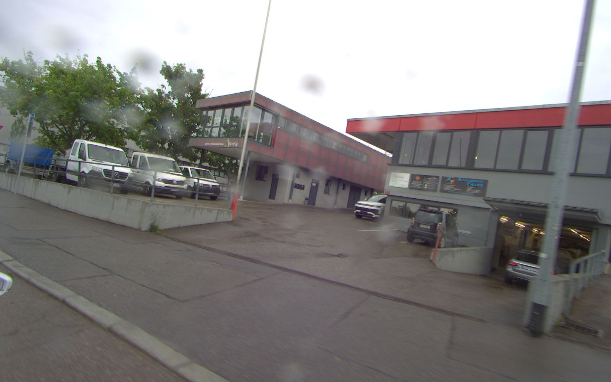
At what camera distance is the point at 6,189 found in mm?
13695

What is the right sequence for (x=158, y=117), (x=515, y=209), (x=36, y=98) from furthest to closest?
(x=158, y=117), (x=36, y=98), (x=515, y=209)

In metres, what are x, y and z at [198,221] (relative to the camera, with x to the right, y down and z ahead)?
(-3.34, 0.65, 9.64)

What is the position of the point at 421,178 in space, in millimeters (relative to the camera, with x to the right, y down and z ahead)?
(6281, -1126, 17226)

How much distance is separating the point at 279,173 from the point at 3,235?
19.7 meters

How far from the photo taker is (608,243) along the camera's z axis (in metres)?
11.9

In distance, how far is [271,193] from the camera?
25.7m

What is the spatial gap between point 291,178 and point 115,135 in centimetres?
1242

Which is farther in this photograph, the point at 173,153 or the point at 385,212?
the point at 173,153

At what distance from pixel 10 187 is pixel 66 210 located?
19.6 feet

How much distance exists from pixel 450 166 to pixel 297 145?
11.0 meters

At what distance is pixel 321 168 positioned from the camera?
26248mm

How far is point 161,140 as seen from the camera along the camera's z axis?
26769 mm

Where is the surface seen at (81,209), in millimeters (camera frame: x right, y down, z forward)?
(-6983, 307, 9717)

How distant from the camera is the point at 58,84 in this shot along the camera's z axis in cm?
1717

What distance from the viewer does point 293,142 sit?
77.6 ft

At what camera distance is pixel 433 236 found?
1327 centimetres

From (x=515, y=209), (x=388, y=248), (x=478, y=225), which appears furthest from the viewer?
(x=478, y=225)

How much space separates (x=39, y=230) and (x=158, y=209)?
2465 mm

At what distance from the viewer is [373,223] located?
62.4 ft

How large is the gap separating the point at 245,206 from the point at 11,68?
16.0 meters

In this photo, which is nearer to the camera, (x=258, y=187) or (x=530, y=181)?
(x=530, y=181)

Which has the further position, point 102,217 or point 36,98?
point 36,98
